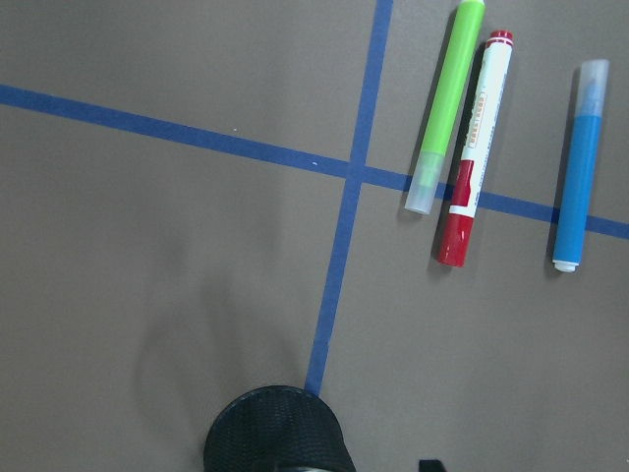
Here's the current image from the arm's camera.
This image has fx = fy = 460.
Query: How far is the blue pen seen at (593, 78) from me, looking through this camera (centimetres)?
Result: 28.7
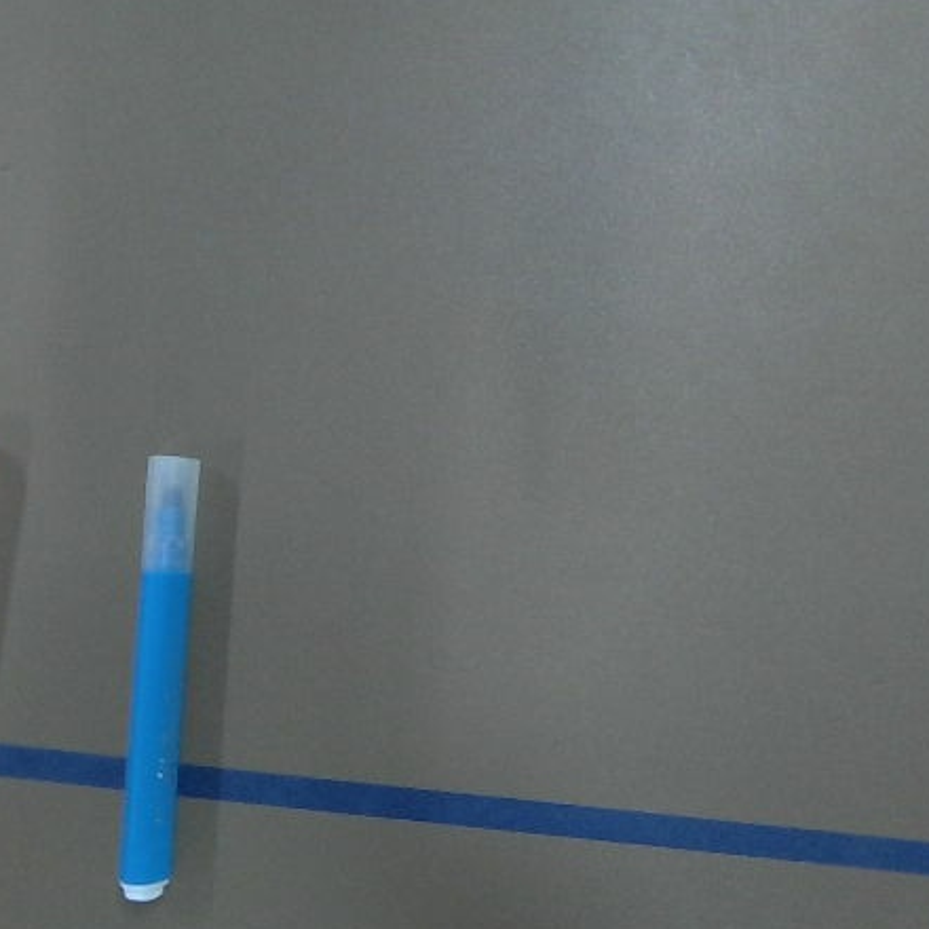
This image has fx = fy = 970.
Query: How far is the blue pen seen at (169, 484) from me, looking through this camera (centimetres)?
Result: 29.9
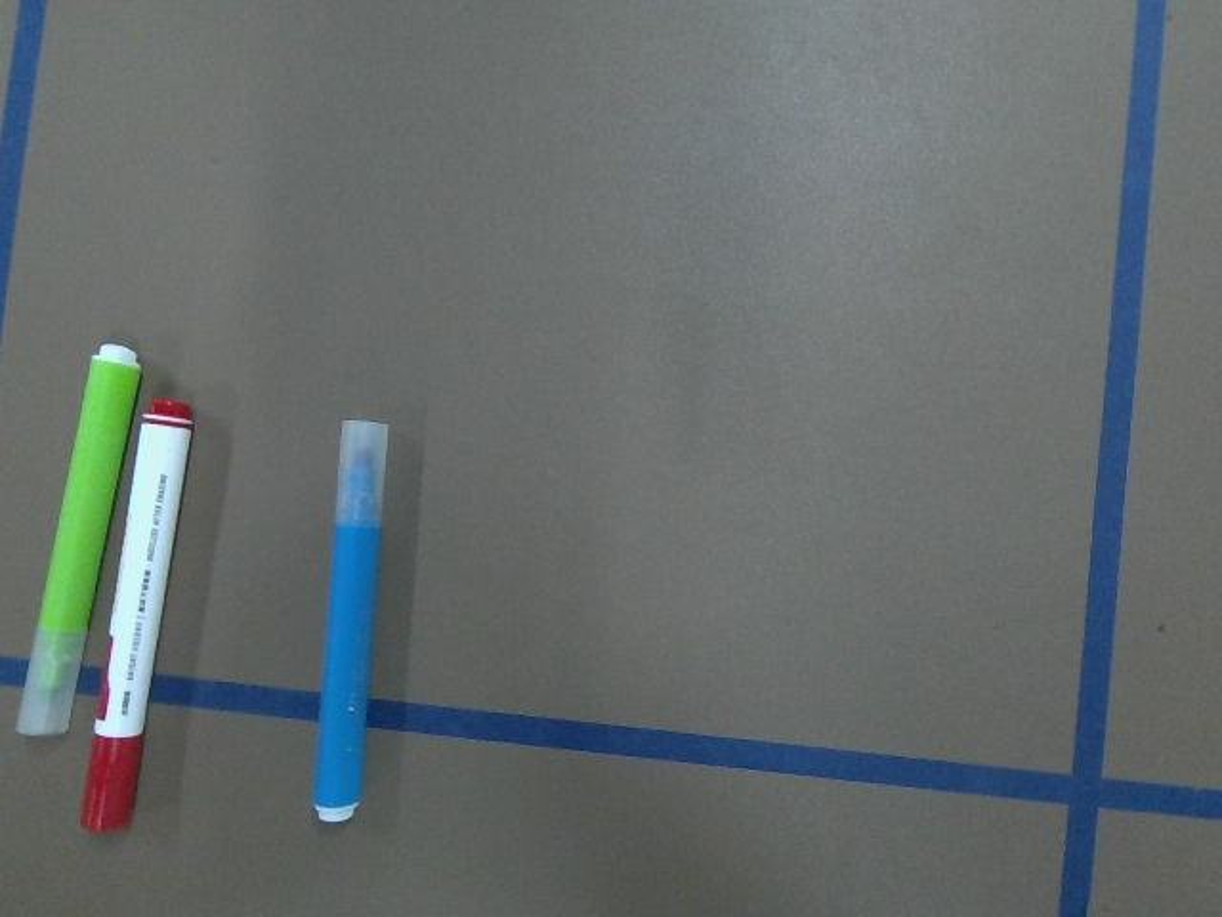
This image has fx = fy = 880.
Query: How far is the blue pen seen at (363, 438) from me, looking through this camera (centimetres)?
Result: 30.0
